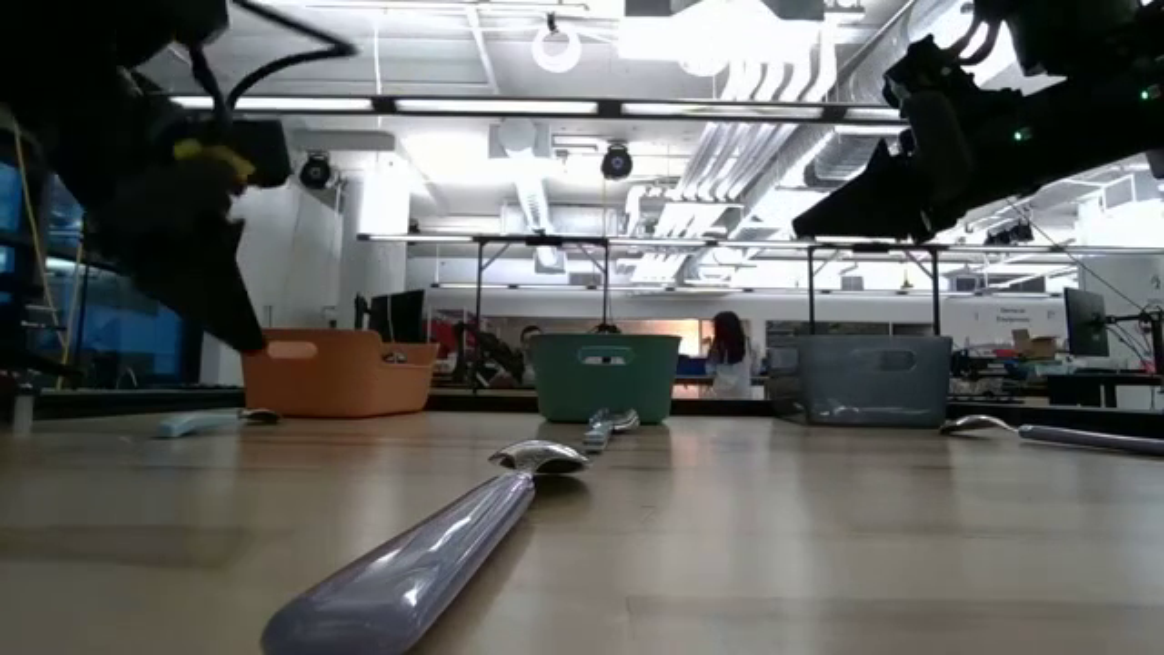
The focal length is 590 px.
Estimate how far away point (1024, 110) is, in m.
0.35
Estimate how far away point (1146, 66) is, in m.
0.33
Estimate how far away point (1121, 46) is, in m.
0.35
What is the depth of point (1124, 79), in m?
0.33
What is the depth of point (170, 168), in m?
0.26
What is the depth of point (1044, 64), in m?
0.37
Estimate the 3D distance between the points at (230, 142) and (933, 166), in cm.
38.7
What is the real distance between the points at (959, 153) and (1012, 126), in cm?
8.0
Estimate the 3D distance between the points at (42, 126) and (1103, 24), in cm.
56.1
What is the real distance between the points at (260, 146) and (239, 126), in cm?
1.5
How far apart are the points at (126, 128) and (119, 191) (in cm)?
8.2
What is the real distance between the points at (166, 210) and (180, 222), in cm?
4.8
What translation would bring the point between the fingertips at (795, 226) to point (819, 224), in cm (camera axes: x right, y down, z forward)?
1.1, 0.1, -1.5
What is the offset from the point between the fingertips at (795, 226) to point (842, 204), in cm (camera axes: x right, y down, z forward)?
2.3, -1.0, -2.7
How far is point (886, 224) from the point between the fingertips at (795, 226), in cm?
6.3
